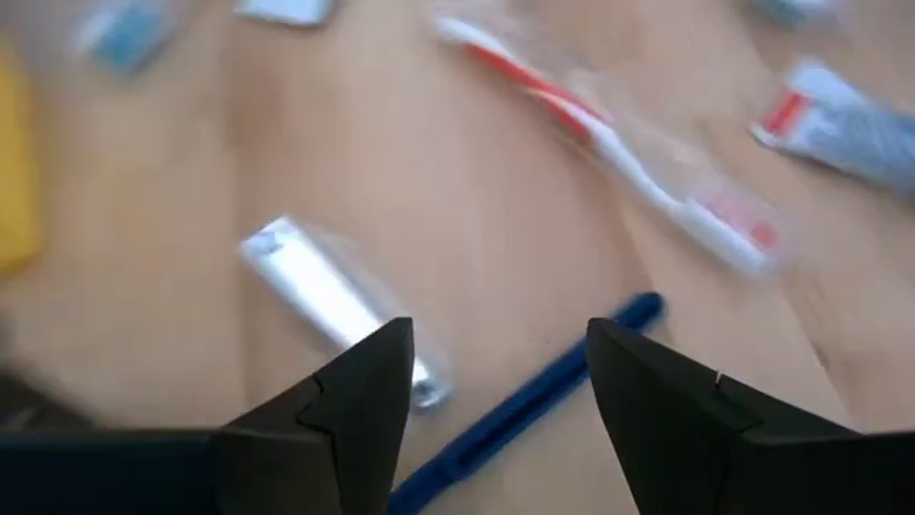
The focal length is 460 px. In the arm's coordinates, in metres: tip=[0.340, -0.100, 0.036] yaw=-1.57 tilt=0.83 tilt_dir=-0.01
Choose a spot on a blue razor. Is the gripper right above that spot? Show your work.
Blue razor: pixel (536, 412)
Going straight down, the gripper lands at: (491, 384)
Offset right in the image ≈ 0.013 m
Offset up in the image ≈ -0.010 m
Image right, in the arm's axes = (cos(yaw), sin(yaw)) = (cos(-1.57), sin(-1.57)) = (0.001, -1.000)
Image up, in the arm's axes = (-sin(yaw), cos(yaw)) = (1.000, 0.001)
Move = offset right · image right + offset up · image up = 0.013 · (0.001, -1.000) + (-0.010) · (1.000, 0.001) = (-0.010, -0.013) m
Goal = tip + move = (0.340, -0.100) + (-0.010, -0.013) = (0.330, -0.113) m
Length of the move = √((-0.010)² + (-0.013)²) = 0.016 m
Lined up (within 0.02 m)? 0.016 < 0.02, so yes
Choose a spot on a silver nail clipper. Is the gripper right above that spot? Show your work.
Silver nail clipper: pixel (332, 298)
Going straight down, the gripper lands at: (491, 384)
Offset right in the image ≈ -0.050 m
Offset up in the image ≈ 0.023 m
Image right, in the arm's axes = (cos(yaw), sin(yaw)) = (cos(-1.57), sin(-1.57)) = (0.001, -1.000)
Image up, in the arm's axes = (-sin(yaw), cos(yaw)) = (1.000, 0.001)
Move = offset right · image right + offset up · image up = -0.050 · (0.001, -1.000) + 0.023 · (1.000, 0.001) = (0.023, 0.050) m
Goal = tip + move = (0.340, -0.100) + (0.023, 0.050) = (0.363, -0.050) m
Length of the move = √(0.023² + 0.050²) = 0.055 m
Lined up (within 0.02 m)? 0.055 ≥ 0.02, so no
